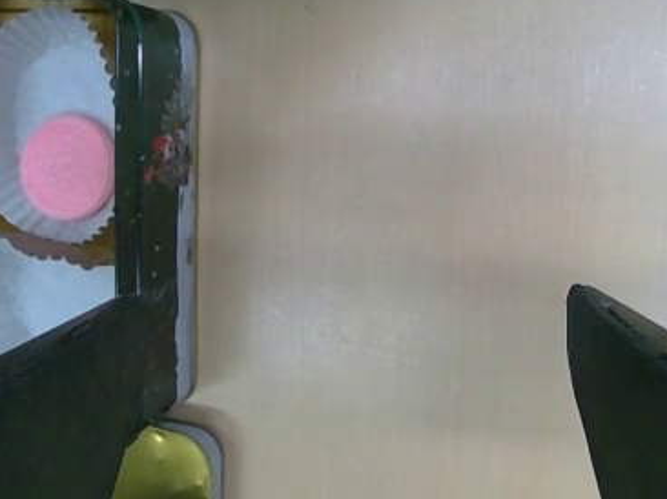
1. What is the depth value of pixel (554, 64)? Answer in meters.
Approximately 0.256 m.
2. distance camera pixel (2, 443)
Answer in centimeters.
Approximately 9.6 cm.
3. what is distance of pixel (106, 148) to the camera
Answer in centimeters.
Approximately 29.9 cm.
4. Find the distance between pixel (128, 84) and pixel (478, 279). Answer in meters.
Approximately 0.147 m.
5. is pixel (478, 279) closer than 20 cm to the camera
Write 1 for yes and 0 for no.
0
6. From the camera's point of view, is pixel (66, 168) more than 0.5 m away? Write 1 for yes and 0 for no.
0
